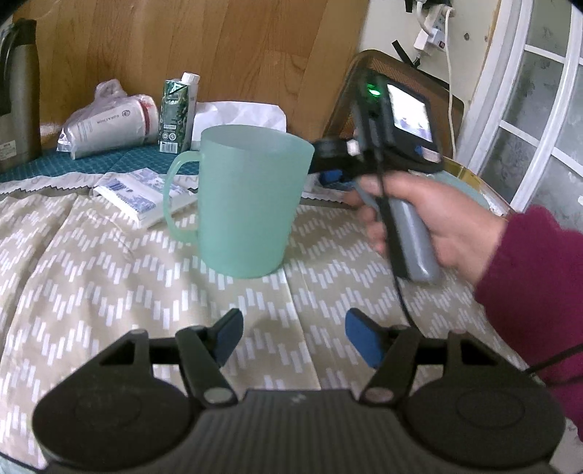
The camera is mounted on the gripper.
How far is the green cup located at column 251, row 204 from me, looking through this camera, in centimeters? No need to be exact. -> 17 centimeters
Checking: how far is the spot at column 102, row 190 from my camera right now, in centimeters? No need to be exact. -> 23 centimeters
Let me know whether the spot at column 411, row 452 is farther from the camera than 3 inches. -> nope
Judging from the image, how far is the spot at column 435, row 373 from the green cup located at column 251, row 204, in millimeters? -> 177 millimeters
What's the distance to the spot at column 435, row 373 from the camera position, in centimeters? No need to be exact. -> 17 centimeters
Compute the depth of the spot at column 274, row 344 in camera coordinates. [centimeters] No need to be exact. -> 17 centimeters
